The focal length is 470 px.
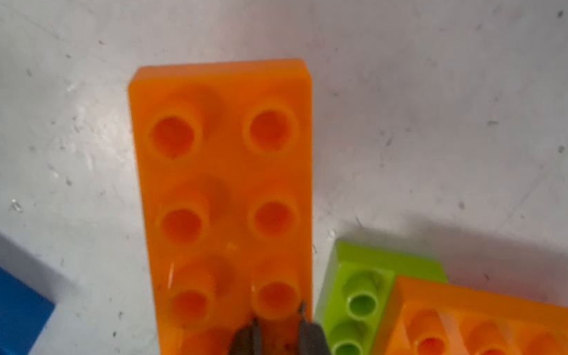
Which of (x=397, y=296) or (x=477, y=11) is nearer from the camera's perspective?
(x=477, y=11)

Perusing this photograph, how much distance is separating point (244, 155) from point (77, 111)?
60mm

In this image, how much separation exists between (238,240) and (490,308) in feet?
0.253

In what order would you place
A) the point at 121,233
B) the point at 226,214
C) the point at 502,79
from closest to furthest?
the point at 226,214 < the point at 502,79 < the point at 121,233

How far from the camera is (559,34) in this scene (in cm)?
11.3

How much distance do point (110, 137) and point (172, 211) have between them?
1.79 inches

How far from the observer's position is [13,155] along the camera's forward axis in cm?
13.0

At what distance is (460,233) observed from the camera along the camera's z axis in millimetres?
139

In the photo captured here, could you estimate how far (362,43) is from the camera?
114mm

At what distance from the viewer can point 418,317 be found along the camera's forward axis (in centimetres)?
13.1

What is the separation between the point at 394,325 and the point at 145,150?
0.262 ft

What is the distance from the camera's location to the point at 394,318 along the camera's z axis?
0.131m

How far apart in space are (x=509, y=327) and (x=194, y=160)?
9.6 centimetres

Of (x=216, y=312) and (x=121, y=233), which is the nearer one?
(x=216, y=312)

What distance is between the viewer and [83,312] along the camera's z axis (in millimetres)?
155

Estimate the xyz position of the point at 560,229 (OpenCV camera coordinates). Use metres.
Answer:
(0.079, 0.013, 0.138)

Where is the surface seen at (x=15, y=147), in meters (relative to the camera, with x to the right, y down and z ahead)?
(-0.073, -0.008, 0.129)

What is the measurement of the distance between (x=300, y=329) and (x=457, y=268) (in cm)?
6.8

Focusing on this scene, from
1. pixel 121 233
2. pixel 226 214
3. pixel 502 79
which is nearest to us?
pixel 226 214

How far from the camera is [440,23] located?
0.112m

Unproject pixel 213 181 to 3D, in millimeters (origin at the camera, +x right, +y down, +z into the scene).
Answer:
(-13, 0, 91)

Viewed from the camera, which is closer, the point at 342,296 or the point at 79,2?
the point at 79,2

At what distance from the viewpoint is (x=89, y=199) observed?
136 mm
